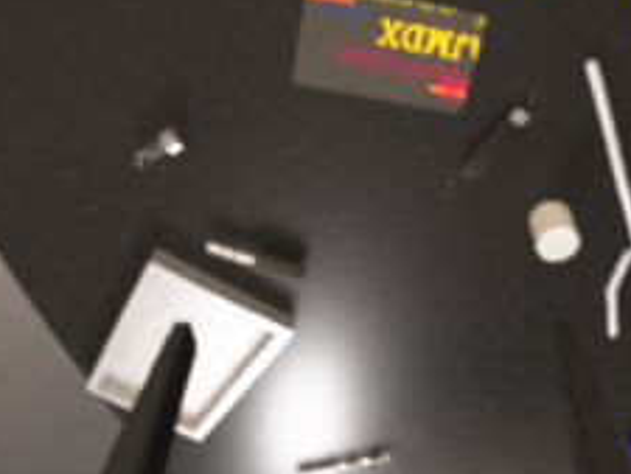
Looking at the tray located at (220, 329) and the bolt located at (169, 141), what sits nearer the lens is the bolt.
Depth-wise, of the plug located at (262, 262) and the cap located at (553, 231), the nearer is the cap.
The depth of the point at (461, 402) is 461 mm.
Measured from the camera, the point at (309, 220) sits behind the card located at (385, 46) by 73 mm.
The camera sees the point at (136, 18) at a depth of 300 mm.
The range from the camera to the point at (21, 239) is 407 mm.
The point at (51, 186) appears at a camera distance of 374 mm.
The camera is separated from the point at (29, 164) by 366 mm.
